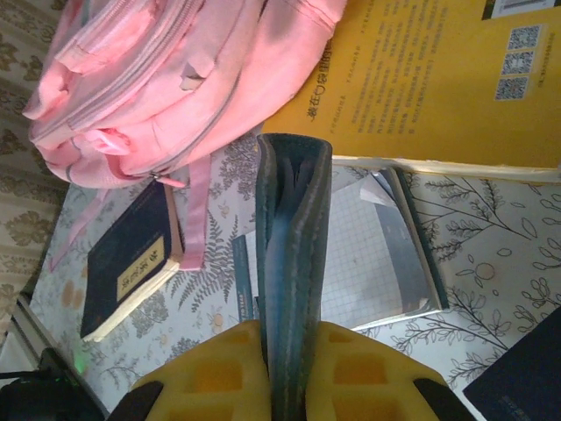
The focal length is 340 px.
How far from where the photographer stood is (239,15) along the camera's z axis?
0.226 metres

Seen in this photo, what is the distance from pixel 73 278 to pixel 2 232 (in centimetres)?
22.9

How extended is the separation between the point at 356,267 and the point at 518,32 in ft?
0.528

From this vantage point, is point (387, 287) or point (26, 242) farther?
point (26, 242)

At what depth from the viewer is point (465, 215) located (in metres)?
0.195

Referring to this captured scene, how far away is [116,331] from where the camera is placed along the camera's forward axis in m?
0.396

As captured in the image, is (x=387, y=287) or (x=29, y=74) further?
(x=29, y=74)

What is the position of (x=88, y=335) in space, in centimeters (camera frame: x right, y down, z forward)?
(-22.8, 14.6, 39.6)

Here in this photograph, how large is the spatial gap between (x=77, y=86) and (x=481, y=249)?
0.353 meters

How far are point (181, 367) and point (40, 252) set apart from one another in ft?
2.450

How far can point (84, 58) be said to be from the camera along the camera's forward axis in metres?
0.275

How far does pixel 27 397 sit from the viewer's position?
38.2 cm

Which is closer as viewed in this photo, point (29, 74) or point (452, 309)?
point (452, 309)

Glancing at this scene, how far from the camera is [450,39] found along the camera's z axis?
21.0 centimetres

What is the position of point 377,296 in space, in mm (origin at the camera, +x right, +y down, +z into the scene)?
(56, 51, 201)

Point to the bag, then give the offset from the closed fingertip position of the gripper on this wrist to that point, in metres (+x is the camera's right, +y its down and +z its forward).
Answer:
[166, 79], offset (-0.084, -0.129, 0.150)

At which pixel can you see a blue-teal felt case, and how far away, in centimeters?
(294, 253), 5.9 centimeters

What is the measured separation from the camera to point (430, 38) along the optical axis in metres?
0.218

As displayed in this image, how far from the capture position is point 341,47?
26.4cm
